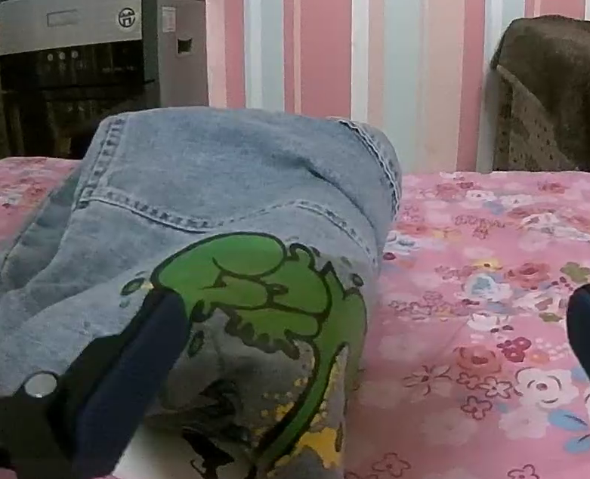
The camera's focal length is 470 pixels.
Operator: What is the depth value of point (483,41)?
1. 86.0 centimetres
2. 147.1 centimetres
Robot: 1. 86.0 centimetres
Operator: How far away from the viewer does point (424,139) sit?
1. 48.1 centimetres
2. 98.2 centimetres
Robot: 2. 98.2 centimetres
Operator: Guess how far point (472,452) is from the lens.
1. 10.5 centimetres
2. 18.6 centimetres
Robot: 2. 18.6 centimetres
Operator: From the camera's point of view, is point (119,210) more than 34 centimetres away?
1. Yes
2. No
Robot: 2. No
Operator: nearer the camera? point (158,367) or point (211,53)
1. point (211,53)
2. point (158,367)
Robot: 2. point (158,367)
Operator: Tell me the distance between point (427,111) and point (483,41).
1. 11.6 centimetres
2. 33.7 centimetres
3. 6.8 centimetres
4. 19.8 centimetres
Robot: 4. 19.8 centimetres
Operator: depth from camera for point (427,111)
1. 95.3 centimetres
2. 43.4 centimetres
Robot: 1. 95.3 centimetres
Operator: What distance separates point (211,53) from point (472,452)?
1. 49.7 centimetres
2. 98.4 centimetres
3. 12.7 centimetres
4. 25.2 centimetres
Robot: 2. 98.4 centimetres
